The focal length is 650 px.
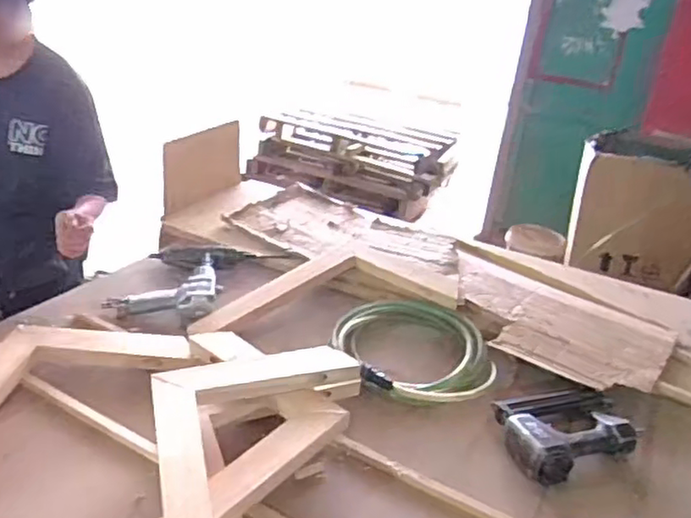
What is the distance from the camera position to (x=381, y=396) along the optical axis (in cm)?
107.2

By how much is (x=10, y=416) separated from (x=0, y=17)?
0.840 m

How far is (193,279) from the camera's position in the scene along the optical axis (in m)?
1.294

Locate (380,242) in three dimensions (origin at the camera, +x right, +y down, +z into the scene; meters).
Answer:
(0.083, -0.039, 1.535)

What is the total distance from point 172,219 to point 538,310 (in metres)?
0.918

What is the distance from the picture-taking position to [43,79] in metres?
1.419

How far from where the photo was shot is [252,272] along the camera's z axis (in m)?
1.403

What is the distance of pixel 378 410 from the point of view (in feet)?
3.497

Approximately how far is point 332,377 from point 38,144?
36.20 inches

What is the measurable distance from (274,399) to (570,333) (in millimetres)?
621

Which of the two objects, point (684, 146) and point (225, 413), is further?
point (684, 146)

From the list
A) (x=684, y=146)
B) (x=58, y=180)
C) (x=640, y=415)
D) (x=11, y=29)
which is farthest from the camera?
(x=684, y=146)

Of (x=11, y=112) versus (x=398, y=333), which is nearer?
(x=398, y=333)

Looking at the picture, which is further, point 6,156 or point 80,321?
point 6,156

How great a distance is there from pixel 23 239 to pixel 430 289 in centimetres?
94.1

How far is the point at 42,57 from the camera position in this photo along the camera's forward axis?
1.399m

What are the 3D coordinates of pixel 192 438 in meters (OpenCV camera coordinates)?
(-0.192, 0.225, 0.816)

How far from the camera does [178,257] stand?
141.7cm

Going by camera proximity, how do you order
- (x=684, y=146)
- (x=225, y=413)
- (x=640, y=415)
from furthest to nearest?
(x=684, y=146) → (x=640, y=415) → (x=225, y=413)

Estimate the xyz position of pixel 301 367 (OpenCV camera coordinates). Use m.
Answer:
(-0.069, 0.168, 1.004)

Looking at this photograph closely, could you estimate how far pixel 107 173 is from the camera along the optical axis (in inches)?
60.01

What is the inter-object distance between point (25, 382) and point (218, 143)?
35.56 inches

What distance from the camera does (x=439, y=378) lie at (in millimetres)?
1133
